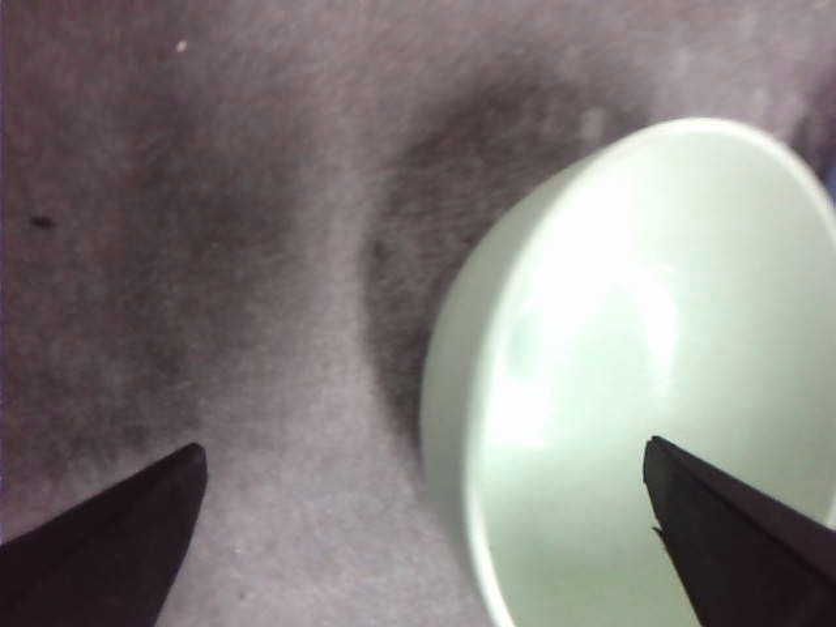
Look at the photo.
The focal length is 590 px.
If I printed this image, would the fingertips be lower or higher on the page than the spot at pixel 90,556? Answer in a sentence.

In the image, the fingertips appear higher than the spot at pixel 90,556.

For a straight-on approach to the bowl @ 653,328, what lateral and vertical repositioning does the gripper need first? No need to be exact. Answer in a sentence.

You point straight at the bowl @ 653,328 after moving 7cm to the right and 0cm up.

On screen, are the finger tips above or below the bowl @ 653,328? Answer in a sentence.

In the image, the finger tips are below the bowl @ 653,328.

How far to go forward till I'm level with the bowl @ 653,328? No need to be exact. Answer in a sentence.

Measured along the approach axis, the fingertips are short of the bowl @ 653,328 by 7cm.

